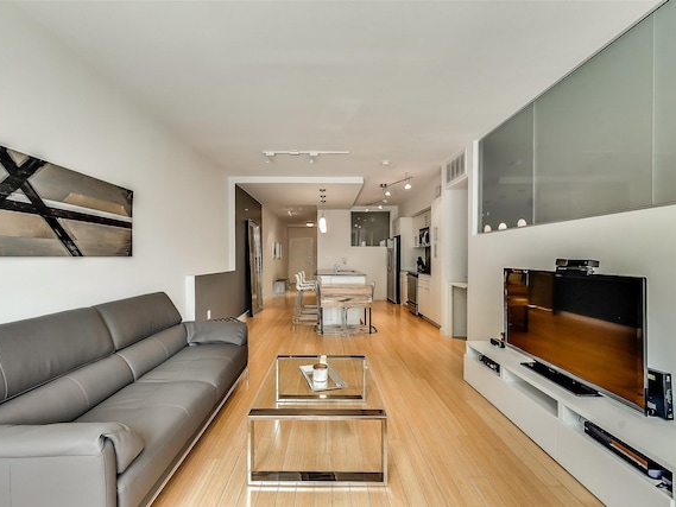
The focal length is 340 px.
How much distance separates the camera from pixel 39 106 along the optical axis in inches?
82.0

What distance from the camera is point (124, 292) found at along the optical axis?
2.93 meters

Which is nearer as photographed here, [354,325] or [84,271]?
[84,271]

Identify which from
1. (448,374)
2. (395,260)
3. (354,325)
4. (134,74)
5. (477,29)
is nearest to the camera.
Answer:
(477,29)

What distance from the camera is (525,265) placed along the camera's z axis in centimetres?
326

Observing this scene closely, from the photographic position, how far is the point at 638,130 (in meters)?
2.20

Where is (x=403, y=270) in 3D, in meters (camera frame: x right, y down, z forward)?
(1.70, 0.43, 8.91)

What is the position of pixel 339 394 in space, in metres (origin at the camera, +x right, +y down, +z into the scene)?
(0.01, 1.01, 2.42)

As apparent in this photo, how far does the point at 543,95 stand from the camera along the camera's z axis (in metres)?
3.09

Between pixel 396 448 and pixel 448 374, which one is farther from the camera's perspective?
pixel 448 374

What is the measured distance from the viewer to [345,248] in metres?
9.85

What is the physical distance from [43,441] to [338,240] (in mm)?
8748

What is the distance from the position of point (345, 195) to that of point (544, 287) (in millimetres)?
5203

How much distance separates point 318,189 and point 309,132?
9.20 ft

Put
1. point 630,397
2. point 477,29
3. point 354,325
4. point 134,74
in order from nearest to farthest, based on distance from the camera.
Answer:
point 630,397
point 477,29
point 134,74
point 354,325

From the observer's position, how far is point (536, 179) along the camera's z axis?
3.22m

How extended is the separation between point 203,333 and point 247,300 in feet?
12.9

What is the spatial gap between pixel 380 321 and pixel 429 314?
3.08 feet

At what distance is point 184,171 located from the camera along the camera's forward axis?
14.0 feet

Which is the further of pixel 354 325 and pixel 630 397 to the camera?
pixel 354 325

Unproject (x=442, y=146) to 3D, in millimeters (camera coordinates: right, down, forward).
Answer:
(1403, -1443, 4600)

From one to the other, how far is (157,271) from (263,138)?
1.98 m

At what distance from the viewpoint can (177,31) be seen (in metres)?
2.17
